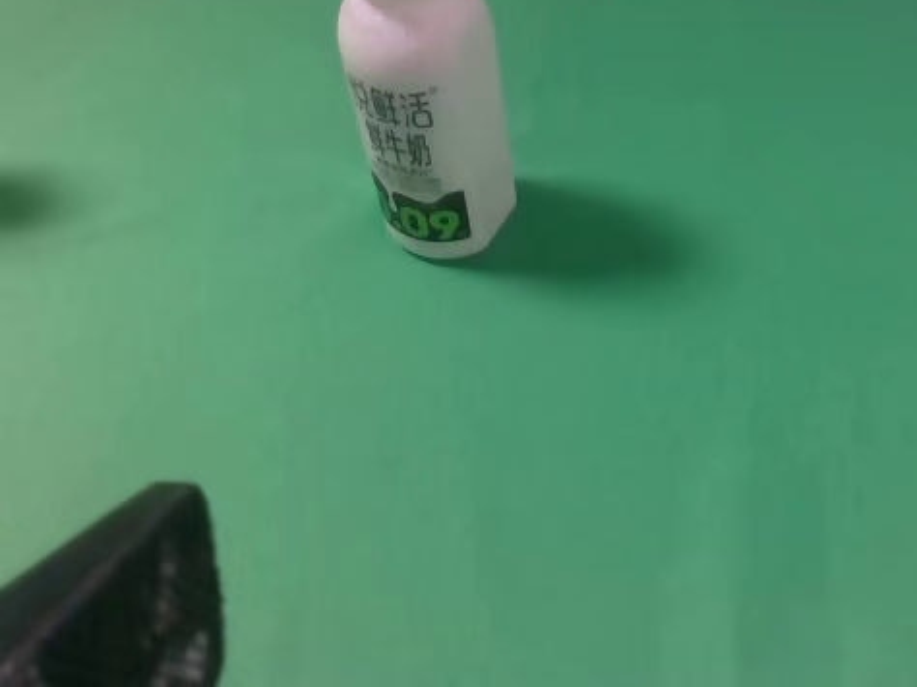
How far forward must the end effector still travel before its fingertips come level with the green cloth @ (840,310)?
It's 32.8 centimetres.
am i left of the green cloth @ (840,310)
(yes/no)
Yes
